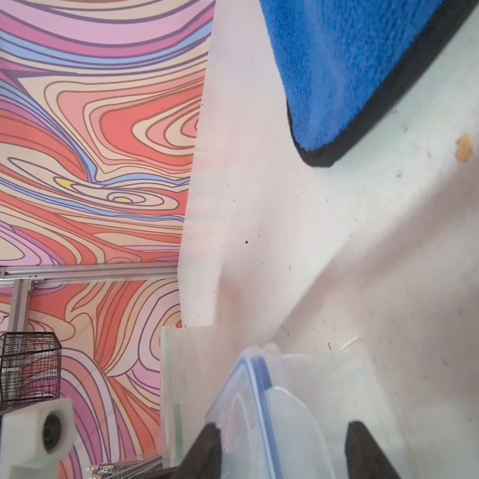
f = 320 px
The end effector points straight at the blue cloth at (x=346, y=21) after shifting 21 mm to the right and 107 mm up.
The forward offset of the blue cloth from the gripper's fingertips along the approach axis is 70 mm.
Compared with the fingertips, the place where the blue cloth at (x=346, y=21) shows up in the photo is higher.
